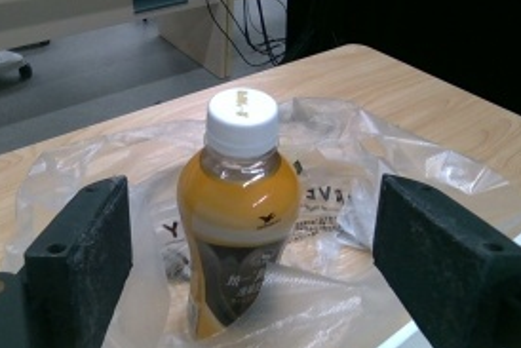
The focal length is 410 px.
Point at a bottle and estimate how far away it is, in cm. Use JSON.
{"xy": [236, 183], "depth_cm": 17.5}
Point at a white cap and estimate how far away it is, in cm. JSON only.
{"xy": [242, 109], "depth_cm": 16.7}
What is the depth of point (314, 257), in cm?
31.4
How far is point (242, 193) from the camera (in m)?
0.175
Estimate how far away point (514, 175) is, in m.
0.392
